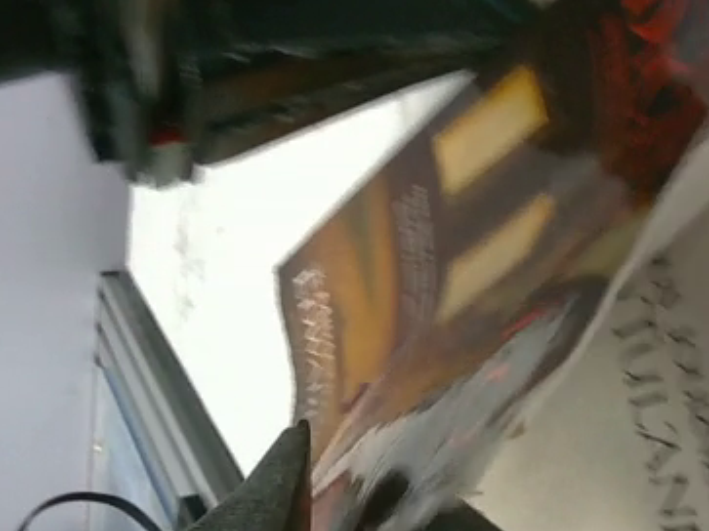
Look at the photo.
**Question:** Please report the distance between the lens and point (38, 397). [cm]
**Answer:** 59.1 cm

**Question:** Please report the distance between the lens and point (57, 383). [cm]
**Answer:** 59.4 cm

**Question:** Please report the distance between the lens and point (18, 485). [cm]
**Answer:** 62.0 cm

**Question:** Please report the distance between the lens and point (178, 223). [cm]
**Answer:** 41.5 cm

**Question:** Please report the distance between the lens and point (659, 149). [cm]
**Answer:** 14.2 cm

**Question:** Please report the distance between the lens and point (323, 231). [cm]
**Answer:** 25.3 cm

